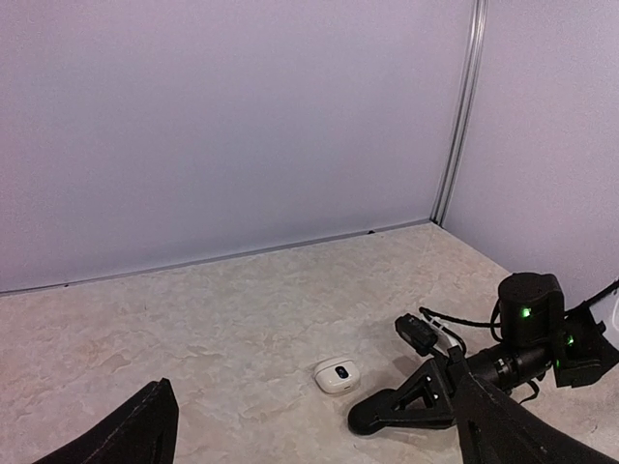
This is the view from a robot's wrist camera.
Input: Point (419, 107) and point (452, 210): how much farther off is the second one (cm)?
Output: 17.1 cm
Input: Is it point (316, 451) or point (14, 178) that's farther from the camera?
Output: point (14, 178)
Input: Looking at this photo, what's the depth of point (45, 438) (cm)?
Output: 24.5 cm
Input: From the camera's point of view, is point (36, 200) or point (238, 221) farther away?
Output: point (238, 221)
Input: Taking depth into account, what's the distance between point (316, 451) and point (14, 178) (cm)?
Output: 57.5 cm
